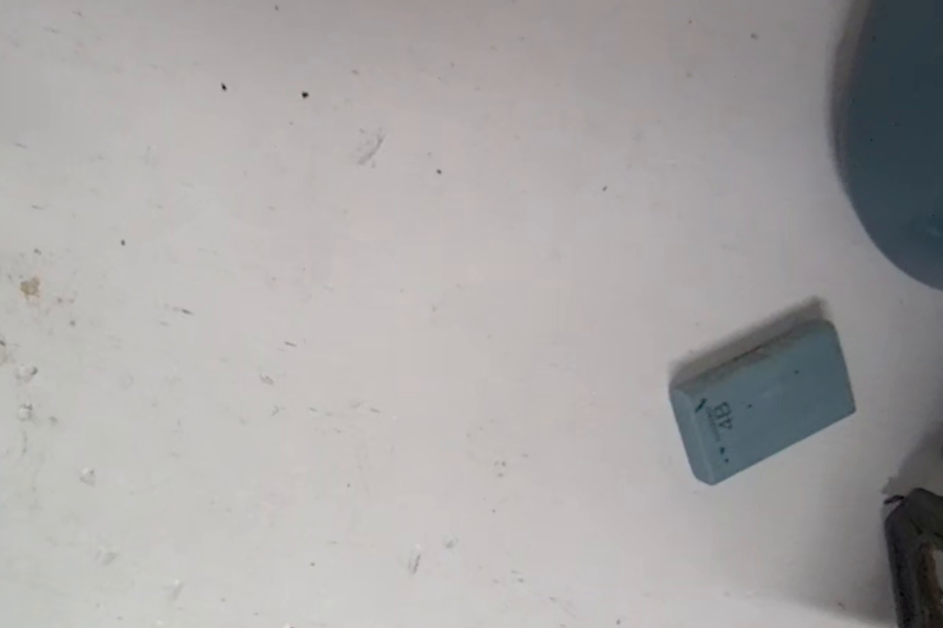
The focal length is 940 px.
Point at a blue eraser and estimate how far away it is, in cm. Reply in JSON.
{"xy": [774, 395], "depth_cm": 24.0}
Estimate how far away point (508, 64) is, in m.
0.222
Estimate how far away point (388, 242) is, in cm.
22.3
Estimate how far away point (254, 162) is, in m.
0.214
